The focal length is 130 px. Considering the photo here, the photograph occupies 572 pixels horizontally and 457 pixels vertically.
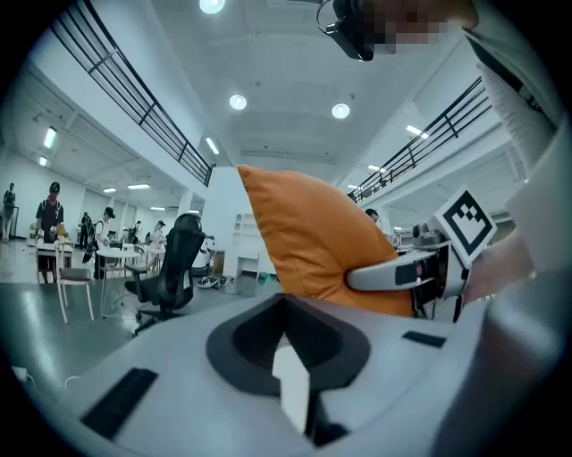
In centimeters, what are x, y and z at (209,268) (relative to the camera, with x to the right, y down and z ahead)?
(-207.4, 109.1, 334.9)

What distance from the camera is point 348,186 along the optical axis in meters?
8.685

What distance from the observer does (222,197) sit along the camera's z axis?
4.207 metres

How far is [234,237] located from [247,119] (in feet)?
16.072

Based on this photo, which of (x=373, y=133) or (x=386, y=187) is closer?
(x=386, y=187)

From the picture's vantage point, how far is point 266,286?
2.979 meters

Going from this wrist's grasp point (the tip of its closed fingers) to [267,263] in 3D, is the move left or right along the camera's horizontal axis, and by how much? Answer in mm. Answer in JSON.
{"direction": "left", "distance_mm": 530}

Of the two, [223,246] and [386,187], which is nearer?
[386,187]

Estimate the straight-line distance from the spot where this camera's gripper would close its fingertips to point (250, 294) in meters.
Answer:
2.553

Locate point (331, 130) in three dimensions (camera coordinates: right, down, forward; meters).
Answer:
(1.951, -4.177, 4.843)

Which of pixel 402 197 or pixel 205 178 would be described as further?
pixel 205 178

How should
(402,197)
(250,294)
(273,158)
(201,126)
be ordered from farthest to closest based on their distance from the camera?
(273,158), (201,126), (402,197), (250,294)

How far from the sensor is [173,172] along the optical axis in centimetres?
264.5

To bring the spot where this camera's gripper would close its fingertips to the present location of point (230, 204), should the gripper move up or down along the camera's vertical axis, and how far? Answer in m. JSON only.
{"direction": "up", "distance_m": 0.825}

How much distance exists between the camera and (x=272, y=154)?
6873mm

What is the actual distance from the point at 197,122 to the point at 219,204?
2888mm

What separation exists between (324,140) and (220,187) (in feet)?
16.441

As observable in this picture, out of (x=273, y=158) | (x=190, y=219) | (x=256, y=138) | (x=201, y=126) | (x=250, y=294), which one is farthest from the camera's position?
(x=273, y=158)

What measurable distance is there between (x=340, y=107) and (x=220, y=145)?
15.676 ft

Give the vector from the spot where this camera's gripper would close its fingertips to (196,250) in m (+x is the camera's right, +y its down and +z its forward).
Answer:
(-0.837, 0.150, 1.009)

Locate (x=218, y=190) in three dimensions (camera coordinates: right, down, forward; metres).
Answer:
(-2.285, -1.310, 4.266)

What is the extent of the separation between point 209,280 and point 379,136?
6.472m

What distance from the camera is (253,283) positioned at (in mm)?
3051

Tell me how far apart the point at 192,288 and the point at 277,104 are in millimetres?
5902

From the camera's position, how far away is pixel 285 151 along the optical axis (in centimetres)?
655.6

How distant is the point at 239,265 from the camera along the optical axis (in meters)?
3.589

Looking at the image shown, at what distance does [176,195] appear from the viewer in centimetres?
384.2
